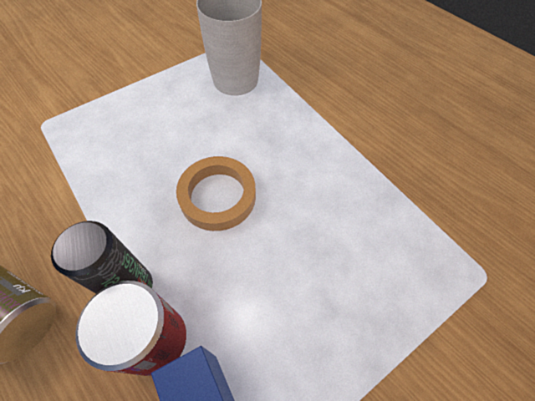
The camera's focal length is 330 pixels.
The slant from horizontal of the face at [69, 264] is 0 degrees.
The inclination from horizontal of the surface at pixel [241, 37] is 89 degrees.
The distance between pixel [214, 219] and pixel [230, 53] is 25.3 centimetres.
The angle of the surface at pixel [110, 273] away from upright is 0 degrees.
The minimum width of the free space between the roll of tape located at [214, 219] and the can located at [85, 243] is 8.1 centimetres.
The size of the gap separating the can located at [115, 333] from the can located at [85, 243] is 0.7 centimetres.
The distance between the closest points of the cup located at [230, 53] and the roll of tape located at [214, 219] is 14.6 centimetres.
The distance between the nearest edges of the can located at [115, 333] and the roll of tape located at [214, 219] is 10.7 centimetres.
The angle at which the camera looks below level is 60 degrees.
